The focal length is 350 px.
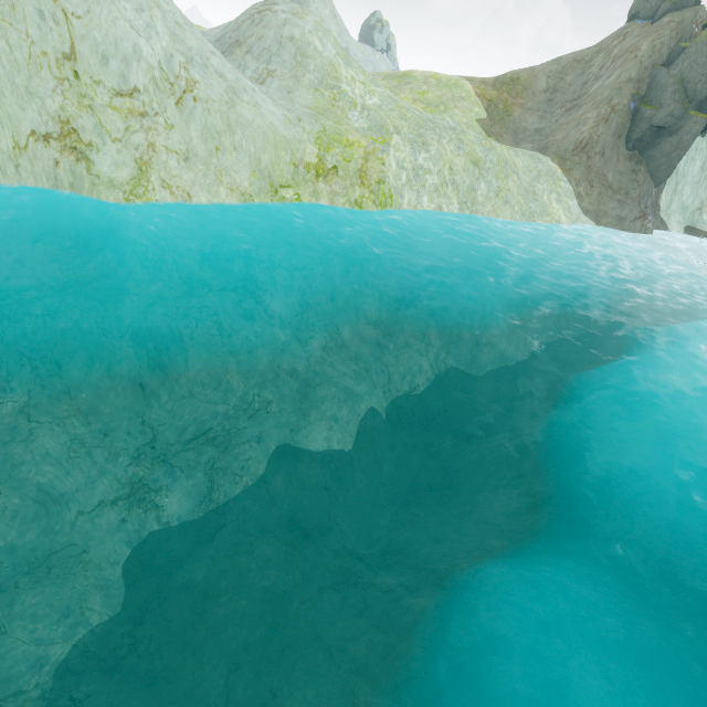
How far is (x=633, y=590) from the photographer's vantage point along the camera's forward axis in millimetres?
8547

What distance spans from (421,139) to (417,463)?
1957 centimetres

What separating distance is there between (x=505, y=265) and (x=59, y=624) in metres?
25.5

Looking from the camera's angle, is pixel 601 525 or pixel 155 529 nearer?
pixel 601 525

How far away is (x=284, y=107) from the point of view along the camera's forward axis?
18.8m

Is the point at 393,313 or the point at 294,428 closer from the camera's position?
the point at 294,428

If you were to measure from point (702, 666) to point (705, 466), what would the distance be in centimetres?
583

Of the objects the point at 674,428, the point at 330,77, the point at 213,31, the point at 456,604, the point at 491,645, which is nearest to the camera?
the point at 491,645

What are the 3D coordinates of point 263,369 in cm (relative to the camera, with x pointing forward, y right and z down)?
(1487, -379, 67)

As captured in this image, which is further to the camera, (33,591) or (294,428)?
(294,428)

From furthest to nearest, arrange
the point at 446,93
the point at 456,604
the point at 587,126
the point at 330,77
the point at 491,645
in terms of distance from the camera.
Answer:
the point at 446,93
the point at 587,126
the point at 330,77
the point at 456,604
the point at 491,645

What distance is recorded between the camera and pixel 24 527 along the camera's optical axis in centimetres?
1093

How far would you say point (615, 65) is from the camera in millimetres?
30453

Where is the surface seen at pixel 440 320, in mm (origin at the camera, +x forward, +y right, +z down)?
(19703, 4833, -1816)

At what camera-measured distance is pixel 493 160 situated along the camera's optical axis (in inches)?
954

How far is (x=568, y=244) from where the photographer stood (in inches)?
1013

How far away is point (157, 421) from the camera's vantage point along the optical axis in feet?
44.2

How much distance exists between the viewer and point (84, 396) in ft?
40.0

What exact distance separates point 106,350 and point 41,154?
26.7 feet

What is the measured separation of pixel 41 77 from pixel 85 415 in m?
12.6

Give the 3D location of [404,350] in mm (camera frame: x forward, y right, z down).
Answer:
(19078, 2772, -149)

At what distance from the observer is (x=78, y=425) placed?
11953mm

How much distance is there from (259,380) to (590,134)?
3397cm
